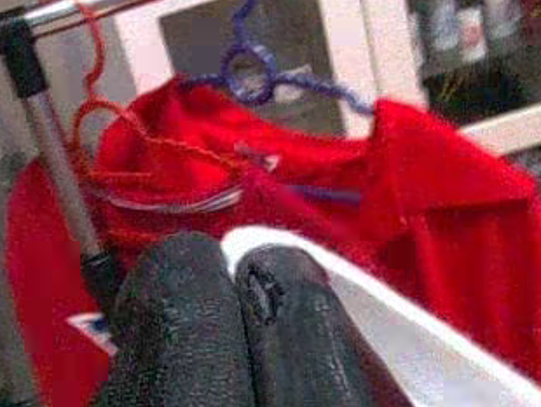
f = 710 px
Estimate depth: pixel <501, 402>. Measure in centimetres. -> approximately 11.7cm
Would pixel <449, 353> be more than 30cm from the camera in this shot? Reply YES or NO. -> NO
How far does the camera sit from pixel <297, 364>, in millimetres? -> approximately 68mm
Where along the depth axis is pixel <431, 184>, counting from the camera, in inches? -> approximately 16.4in
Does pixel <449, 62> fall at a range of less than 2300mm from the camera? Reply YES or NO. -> YES
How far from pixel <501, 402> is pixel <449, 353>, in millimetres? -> approximately 11mm
